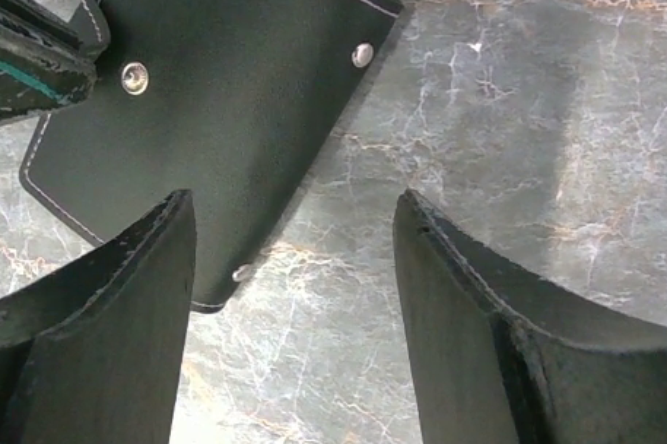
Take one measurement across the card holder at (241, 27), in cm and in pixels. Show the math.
Actual size ≈ 7.9 cm
Edge pixels: (74, 19), (313, 159)
Size in pixels = sqrt((313 - 74)^2 + (159 - 19)^2) = 277 px
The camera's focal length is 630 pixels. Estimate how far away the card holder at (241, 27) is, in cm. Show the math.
Distance = focal length * actual size / size in pixels = 630 * 7.9 / 277 = 18.0 cm
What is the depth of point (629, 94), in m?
0.159
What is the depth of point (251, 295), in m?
0.195
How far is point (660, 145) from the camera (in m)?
0.158
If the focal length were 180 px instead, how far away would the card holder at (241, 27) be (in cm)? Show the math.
Distance = focal length * actual size / size in pixels = 180 * 7.9 / 277 = 5.1 cm
